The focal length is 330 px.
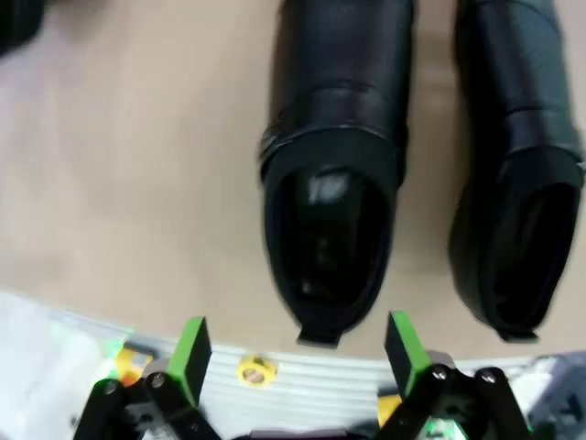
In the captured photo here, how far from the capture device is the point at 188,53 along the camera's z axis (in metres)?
0.217

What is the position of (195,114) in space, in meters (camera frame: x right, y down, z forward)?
(-0.074, -0.085, 0.236)

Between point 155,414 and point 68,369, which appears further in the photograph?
point 68,369

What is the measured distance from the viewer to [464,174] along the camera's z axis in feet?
0.730

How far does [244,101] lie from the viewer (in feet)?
0.746

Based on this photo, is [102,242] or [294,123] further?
[102,242]

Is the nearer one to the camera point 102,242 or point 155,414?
point 155,414

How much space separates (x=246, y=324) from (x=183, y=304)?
6.8 cm

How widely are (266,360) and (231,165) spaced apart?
388mm

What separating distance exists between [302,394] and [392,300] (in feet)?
1.230

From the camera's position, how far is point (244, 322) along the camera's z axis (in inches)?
12.37

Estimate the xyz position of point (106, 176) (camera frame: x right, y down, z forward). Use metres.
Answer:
(-0.172, -0.045, 0.271)

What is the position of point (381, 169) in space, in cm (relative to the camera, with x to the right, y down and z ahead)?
(3.7, -2.4, 13.6)

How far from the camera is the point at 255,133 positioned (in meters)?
0.236

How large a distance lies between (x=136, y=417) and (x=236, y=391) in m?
0.561

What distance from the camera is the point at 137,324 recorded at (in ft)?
1.136

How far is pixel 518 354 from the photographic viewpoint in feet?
0.932

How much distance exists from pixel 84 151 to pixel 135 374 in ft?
1.421

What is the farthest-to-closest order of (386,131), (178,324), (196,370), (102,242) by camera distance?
(178,324), (102,242), (386,131), (196,370)

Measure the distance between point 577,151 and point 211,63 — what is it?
23.8 centimetres

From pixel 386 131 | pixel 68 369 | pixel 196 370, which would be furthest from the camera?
pixel 68 369

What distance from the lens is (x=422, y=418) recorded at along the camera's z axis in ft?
0.249

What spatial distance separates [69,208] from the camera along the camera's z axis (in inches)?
11.60
